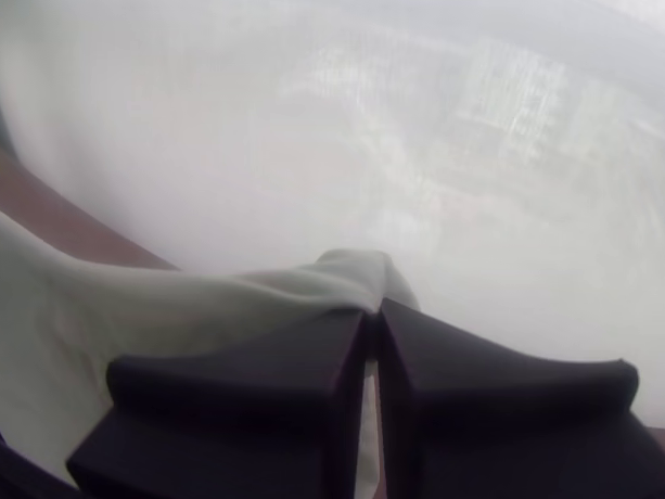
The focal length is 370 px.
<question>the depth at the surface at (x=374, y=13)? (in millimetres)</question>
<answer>approx. 263 millimetres</answer>
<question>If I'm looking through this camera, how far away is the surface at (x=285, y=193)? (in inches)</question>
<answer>approx. 11.7 inches</answer>
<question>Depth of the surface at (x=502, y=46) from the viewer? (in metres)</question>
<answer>approx. 0.236 metres</answer>
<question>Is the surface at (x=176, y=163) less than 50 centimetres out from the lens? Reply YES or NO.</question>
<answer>YES</answer>
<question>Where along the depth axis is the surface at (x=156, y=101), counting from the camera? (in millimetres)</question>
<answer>approx. 356 millimetres</answer>
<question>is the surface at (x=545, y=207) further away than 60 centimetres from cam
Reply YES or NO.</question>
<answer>NO</answer>
